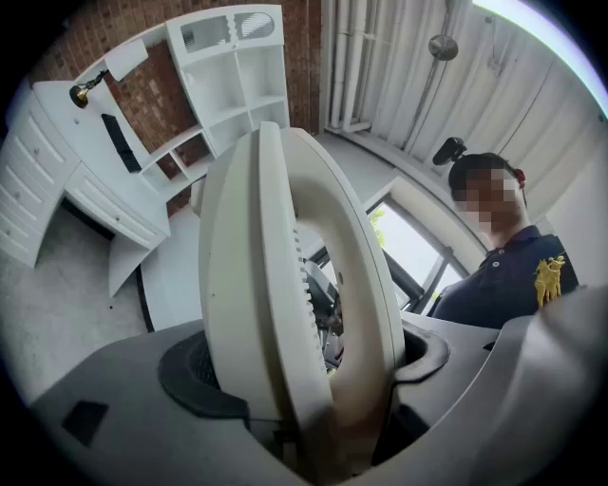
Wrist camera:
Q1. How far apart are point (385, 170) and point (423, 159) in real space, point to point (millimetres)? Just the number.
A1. 477

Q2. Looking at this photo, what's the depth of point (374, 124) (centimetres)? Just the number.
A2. 133.2

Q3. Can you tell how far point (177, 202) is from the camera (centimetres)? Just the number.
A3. 112.9

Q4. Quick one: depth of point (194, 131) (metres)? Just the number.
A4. 0.658

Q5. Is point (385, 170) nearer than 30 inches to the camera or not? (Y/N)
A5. N

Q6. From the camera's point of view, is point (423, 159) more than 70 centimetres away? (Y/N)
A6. Y

